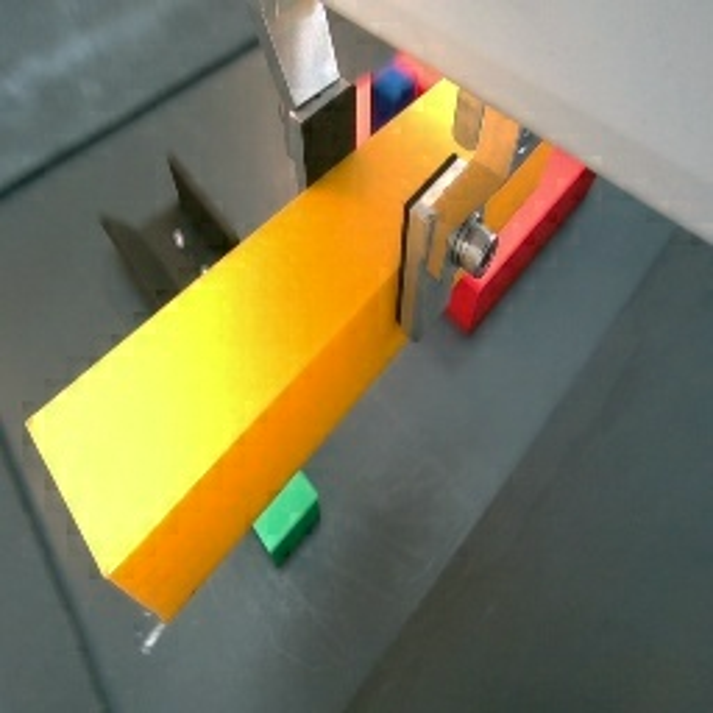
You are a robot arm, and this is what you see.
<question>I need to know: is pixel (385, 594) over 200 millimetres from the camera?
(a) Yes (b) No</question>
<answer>(a)</answer>
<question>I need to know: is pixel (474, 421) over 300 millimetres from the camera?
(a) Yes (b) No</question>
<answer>(a)</answer>
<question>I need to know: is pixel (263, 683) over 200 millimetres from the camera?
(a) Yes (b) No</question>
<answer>(a)</answer>
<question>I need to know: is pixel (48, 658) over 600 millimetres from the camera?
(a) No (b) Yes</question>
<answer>(a)</answer>
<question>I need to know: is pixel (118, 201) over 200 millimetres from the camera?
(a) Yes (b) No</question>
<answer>(a)</answer>
